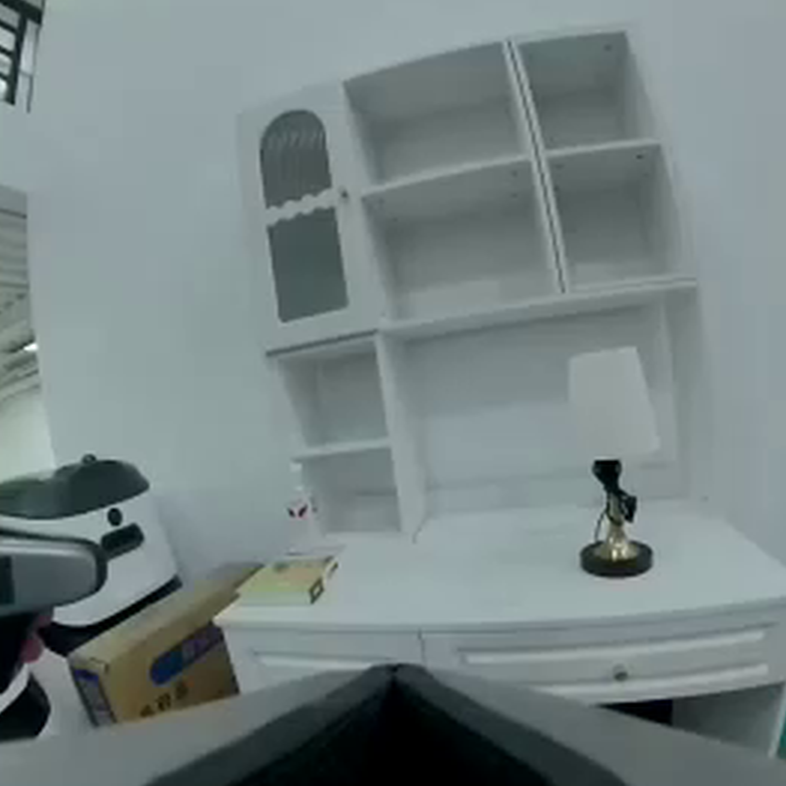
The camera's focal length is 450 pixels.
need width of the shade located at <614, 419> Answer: 12.4 centimetres
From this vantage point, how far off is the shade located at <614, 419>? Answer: 69.3 centimetres
